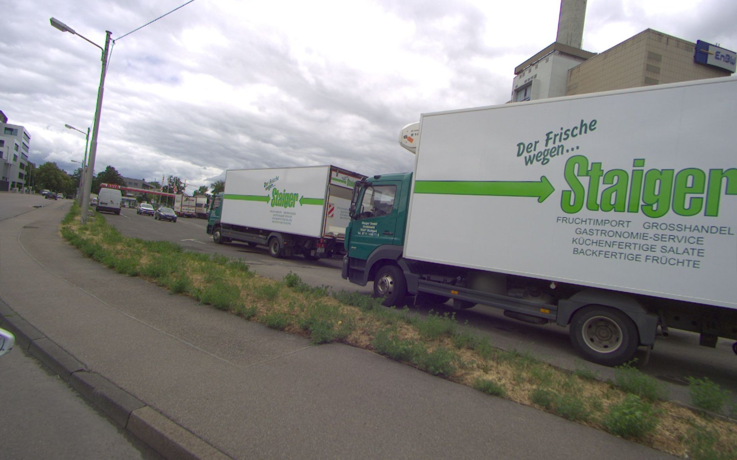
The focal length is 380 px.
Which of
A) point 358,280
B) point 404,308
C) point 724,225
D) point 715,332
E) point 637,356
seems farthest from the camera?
point 358,280

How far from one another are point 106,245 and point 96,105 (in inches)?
380

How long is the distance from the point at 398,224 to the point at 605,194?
3442 millimetres

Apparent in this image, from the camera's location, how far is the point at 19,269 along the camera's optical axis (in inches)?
267

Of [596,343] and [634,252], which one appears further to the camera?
[596,343]

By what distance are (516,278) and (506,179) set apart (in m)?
1.67

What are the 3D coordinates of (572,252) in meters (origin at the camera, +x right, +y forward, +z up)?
(2.84, 5.30, -0.17)

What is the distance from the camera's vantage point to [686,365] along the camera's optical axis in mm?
5781

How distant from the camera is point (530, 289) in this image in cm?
605

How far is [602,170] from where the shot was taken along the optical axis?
5.14 meters

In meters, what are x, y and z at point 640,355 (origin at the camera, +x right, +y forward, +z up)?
(4.34, 6.07, -1.79)

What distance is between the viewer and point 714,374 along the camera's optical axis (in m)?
5.47

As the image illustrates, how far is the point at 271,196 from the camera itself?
1628 centimetres

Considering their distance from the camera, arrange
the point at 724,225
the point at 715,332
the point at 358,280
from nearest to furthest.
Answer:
the point at 724,225 → the point at 715,332 → the point at 358,280

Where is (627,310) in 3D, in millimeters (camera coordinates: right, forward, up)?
(3332, 4910, -877)

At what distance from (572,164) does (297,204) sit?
36.8 ft

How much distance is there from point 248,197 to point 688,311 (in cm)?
1614

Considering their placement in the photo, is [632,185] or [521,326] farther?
[521,326]

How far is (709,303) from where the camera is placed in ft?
15.0

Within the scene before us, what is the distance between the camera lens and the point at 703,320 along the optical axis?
16.5 ft

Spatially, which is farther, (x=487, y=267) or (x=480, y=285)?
(x=480, y=285)

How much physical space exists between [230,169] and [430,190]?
14871mm

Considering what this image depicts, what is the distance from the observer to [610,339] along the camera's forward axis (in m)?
5.21
